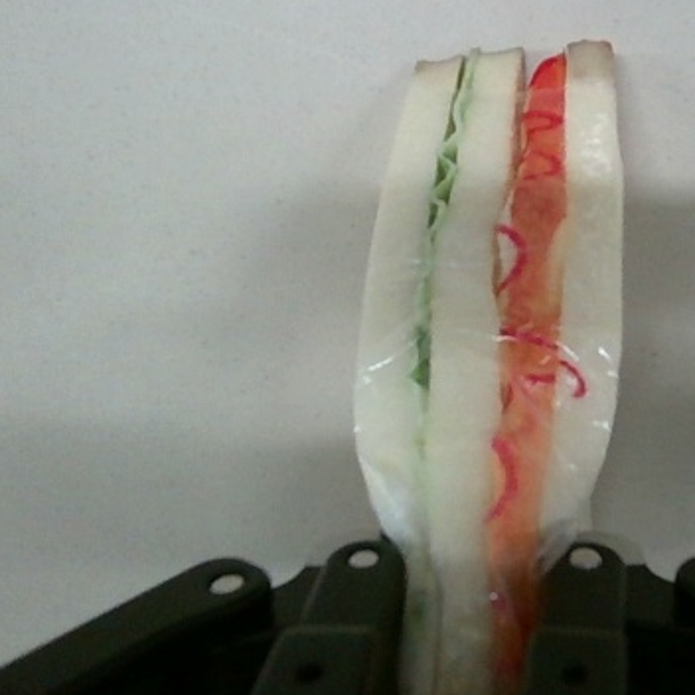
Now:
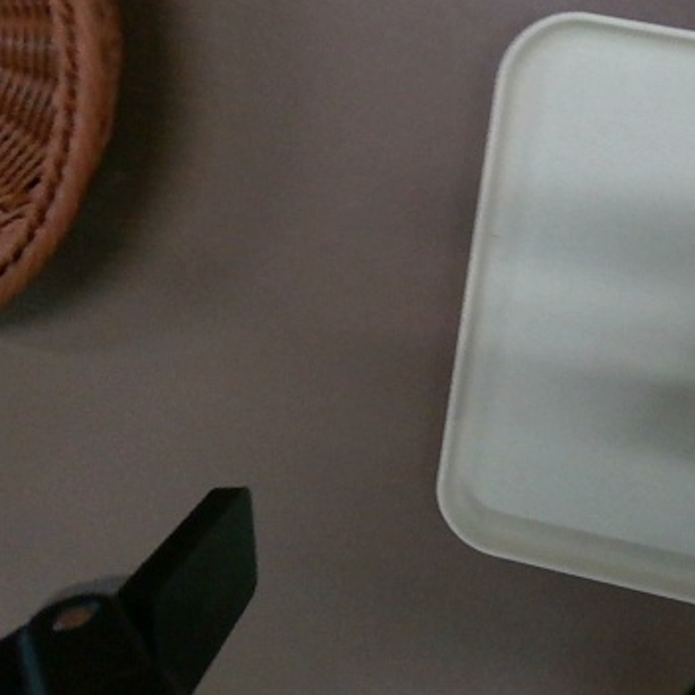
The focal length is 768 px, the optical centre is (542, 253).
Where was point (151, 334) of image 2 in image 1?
out of view
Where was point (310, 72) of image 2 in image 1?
out of view
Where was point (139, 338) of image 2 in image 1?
out of view
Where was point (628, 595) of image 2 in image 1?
out of view
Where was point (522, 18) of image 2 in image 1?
out of view
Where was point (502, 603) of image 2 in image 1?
out of view
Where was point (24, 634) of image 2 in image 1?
on the gripper
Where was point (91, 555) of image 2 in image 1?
out of view
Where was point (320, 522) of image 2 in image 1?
out of view
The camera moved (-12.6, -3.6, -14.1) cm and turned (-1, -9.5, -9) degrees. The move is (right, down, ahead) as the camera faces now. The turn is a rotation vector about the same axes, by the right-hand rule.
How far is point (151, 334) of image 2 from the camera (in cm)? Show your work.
Same point in image 1: out of view, so can't triangulate
Depth ≈ 39.8 cm
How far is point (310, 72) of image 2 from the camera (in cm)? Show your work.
Same point in image 1: out of view, so can't triangulate
Depth ≈ 35.2 cm
